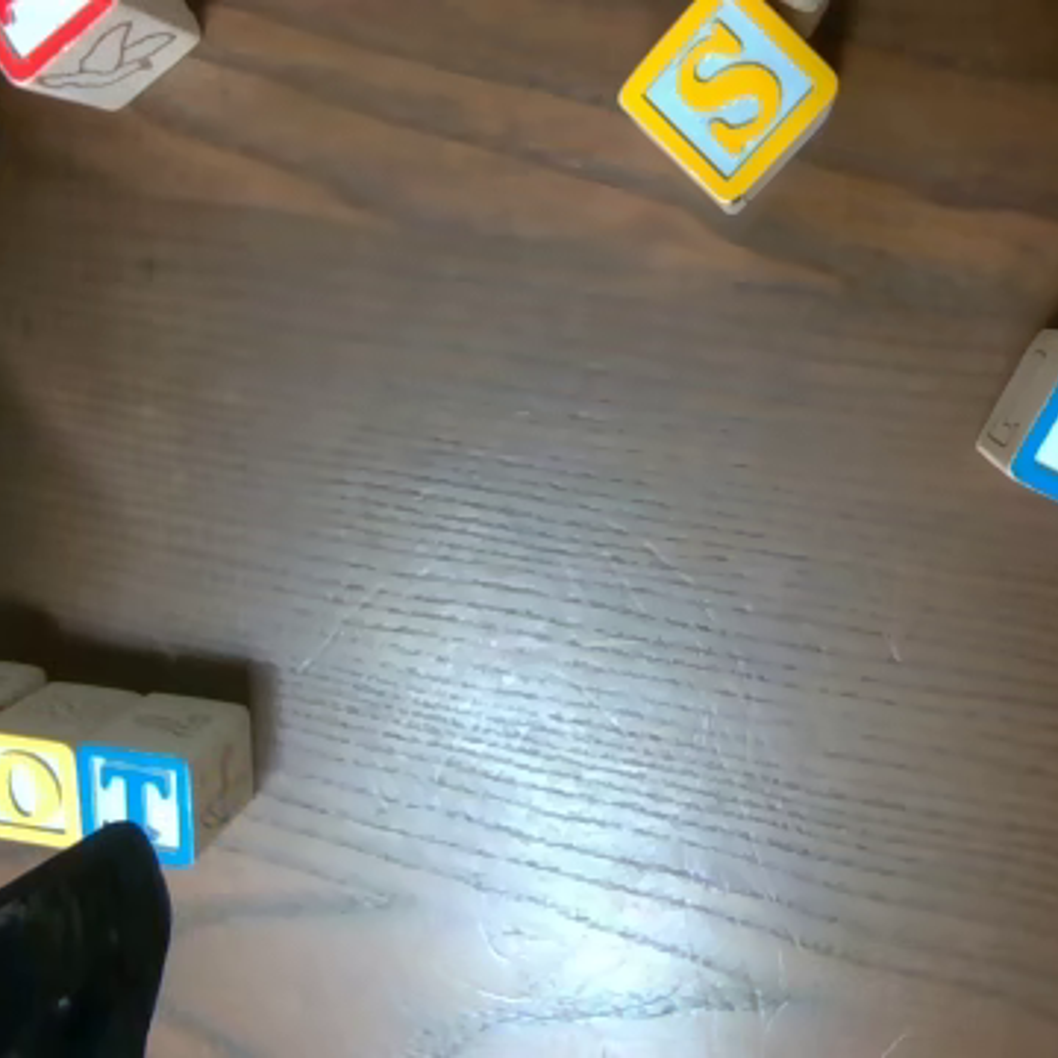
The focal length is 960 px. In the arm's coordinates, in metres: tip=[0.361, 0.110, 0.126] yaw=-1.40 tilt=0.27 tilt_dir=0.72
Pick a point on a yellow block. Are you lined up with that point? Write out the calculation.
Yellow block: pixel (24, 797)
Going straight down, the gripper lands at: (698, 562)
Gap right in the picture ≈ -0.165 m
Gap up in the picture ≈ -0.060 m
Picture right, in the arm's axes = (cos(yaw), sin(yaw)) = (cos(-1.40), sin(-1.40)) = (0.170, -0.985)
Picture up, in the arm's axes = (-sin(yaw), cos(yaw)) = (0.985, 0.170)
Move = gap right × picture right + gap up × picture up = -0.165 × (0.170, -0.985) + (-0.060) × (0.985, 0.170) = (-0.087, 0.152) m
New position = tip + move = (0.361, 0.110) + (-0.087, 0.152) = (0.274, 0.262) m
Distance to move = √((-0.087)² + 0.152²) = 0.175 m
Lined up (within 0.02 m)? 0.175 ≥ 0.02, so no
